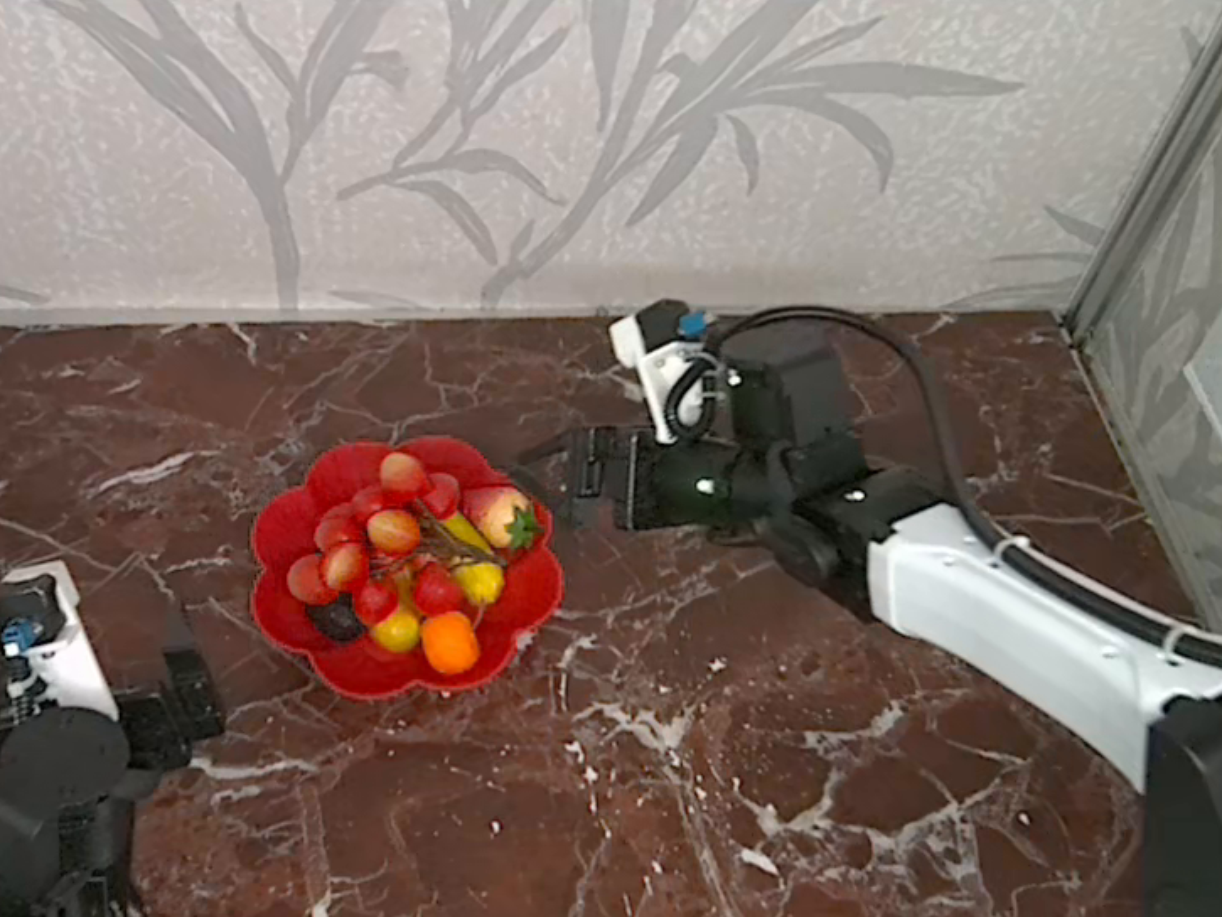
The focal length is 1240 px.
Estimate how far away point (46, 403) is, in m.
1.167
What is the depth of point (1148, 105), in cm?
110.0
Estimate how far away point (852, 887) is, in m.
0.883
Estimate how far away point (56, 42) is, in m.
1.040
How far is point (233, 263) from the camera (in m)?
1.231
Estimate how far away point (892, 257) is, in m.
1.240
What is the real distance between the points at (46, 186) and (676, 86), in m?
0.582
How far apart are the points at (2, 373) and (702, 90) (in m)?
0.706
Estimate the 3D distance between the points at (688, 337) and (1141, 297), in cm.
65.5
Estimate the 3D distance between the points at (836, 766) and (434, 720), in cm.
30.9
